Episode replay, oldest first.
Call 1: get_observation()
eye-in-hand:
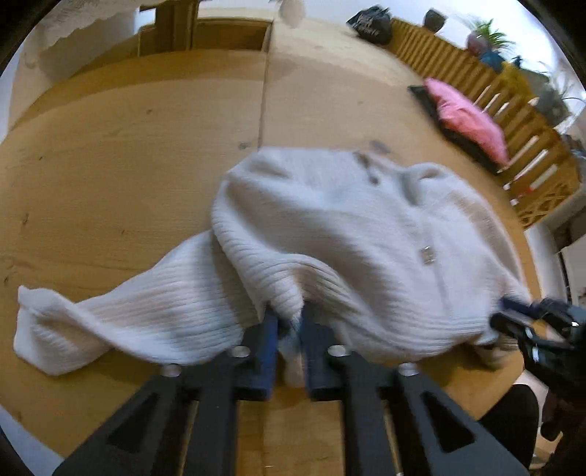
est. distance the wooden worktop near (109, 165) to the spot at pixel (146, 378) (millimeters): 209
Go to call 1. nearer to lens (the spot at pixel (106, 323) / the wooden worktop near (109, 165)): spot at pixel (106, 323)
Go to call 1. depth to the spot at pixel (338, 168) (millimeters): 200
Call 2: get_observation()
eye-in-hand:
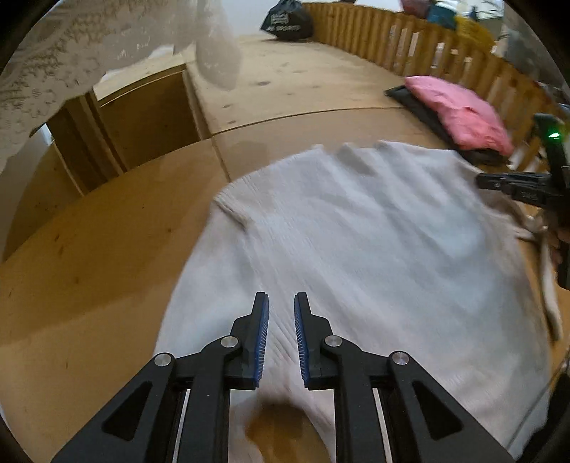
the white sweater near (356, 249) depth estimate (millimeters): 179
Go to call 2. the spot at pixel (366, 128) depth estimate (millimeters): 277
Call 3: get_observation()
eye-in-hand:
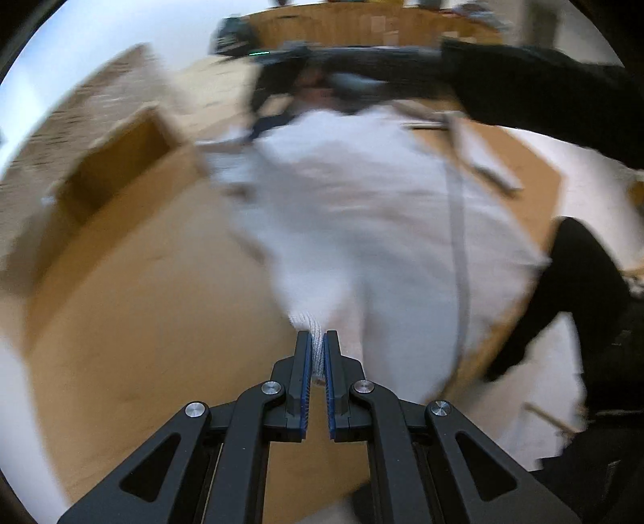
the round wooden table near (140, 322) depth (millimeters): 241
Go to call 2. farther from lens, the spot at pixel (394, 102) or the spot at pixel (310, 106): spot at pixel (394, 102)
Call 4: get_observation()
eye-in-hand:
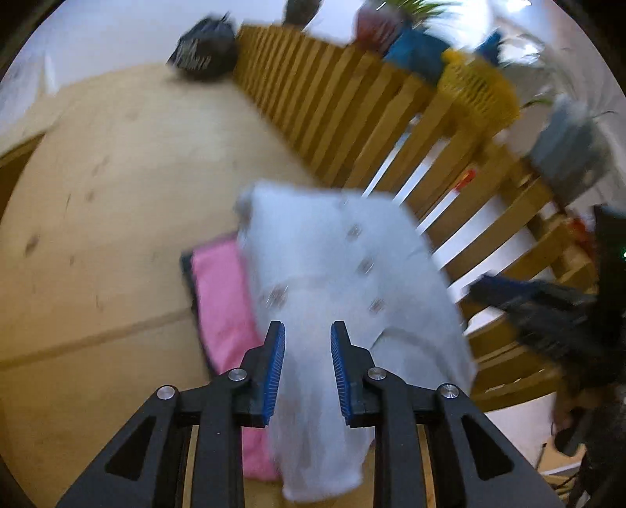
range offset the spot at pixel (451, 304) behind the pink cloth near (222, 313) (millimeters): 47
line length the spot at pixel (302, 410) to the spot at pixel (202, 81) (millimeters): 983
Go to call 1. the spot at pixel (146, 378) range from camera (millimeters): 109
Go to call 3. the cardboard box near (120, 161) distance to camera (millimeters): 619
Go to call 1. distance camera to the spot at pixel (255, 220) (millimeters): 146
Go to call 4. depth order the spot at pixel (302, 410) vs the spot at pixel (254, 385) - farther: spot at pixel (302, 410)
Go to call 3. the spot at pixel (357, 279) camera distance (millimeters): 250
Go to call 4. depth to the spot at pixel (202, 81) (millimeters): 614
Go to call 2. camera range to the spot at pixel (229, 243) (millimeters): 178
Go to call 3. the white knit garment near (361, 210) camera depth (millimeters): 292
